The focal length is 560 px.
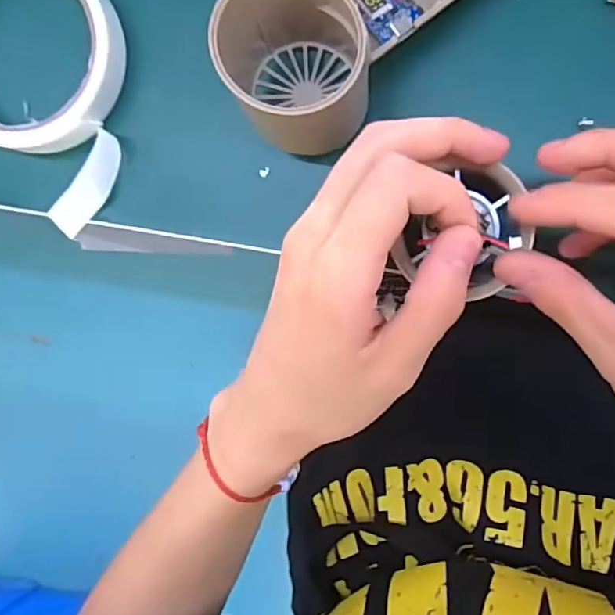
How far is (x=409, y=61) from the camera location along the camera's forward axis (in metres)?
0.260

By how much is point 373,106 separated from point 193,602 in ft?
0.899

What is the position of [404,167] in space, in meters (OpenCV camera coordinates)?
(0.034, -0.045, 0.179)

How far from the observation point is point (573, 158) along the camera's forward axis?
0.605ft

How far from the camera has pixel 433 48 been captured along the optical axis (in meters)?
0.257

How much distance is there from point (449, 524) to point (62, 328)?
1226 millimetres

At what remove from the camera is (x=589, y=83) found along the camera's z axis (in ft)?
0.785

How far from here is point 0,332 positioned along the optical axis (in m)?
1.348

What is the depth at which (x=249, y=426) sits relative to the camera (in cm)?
23.7

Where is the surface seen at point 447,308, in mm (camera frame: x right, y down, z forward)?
(53, 0, 196)

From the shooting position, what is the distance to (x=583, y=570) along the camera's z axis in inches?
12.35

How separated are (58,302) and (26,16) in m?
1.137

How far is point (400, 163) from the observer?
0.586 feet

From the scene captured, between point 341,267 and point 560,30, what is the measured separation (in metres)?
0.165

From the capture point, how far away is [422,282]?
0.194m

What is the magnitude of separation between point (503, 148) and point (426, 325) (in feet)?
0.236

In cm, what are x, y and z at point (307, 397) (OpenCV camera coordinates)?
(0.4, 3.4, 21.6)
